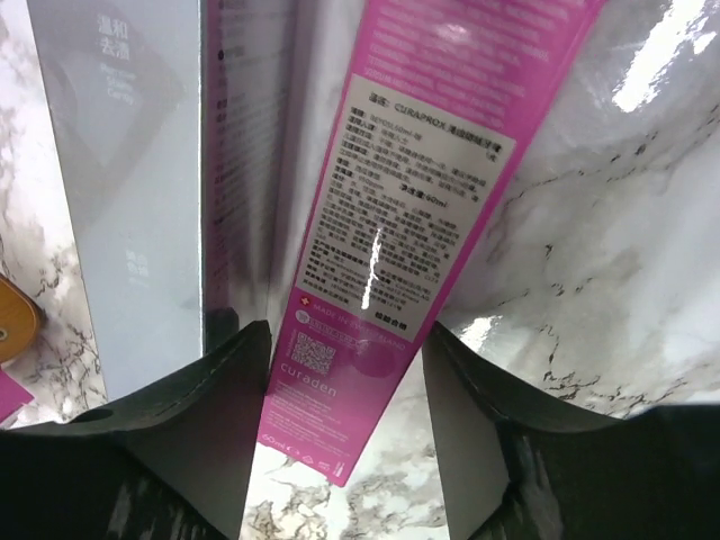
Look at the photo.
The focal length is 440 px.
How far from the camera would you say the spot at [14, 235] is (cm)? 18.4
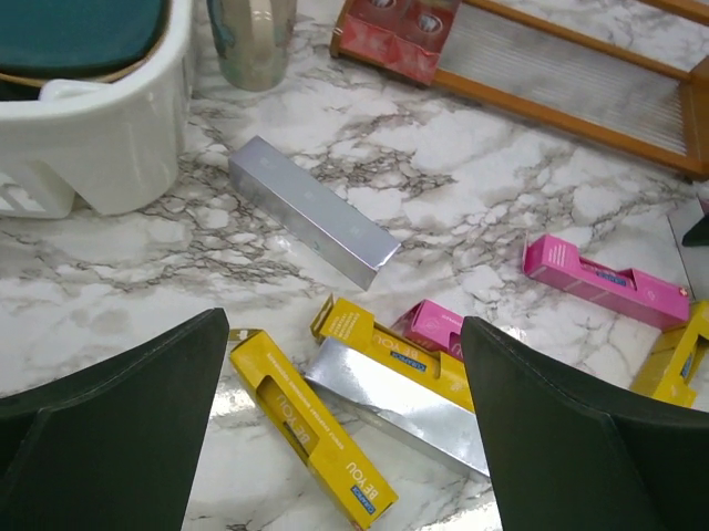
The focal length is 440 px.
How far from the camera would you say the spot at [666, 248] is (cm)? 49.8
